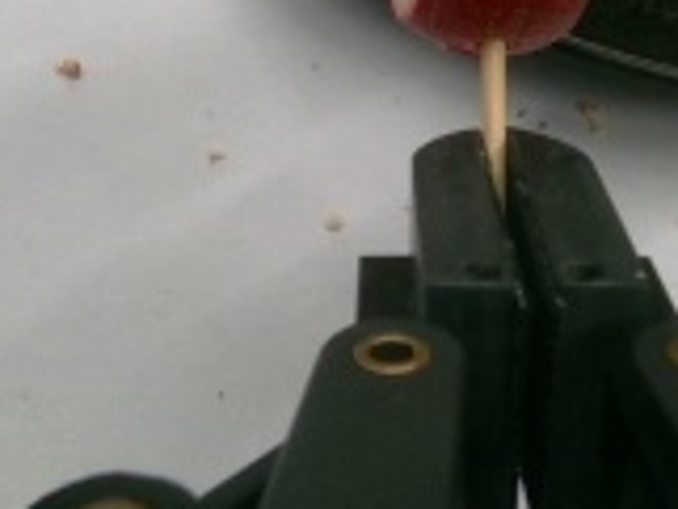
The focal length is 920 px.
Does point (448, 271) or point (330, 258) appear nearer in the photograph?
point (448, 271)

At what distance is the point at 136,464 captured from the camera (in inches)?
5.20

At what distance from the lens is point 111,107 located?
0.162m

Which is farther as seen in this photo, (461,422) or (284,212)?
(284,212)

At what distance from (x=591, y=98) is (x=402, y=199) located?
1.85 inches

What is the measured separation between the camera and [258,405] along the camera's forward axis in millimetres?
138

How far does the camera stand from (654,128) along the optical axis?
173 millimetres

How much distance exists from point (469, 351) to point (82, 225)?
0.089 metres

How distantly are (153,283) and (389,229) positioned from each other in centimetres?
4.0

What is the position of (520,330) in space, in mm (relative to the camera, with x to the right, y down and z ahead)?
(16, 6, 79)

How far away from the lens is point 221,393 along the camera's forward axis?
0.454 ft

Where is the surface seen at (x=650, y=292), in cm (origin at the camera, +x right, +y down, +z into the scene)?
(2.7, 0.3, 7.8)

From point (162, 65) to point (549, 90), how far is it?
74mm

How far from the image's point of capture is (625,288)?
7.4cm

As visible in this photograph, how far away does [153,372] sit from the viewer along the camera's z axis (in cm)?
13.9

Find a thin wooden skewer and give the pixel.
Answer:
(494,94)

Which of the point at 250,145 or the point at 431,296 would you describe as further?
the point at 250,145

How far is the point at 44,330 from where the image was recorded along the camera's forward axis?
0.461 ft
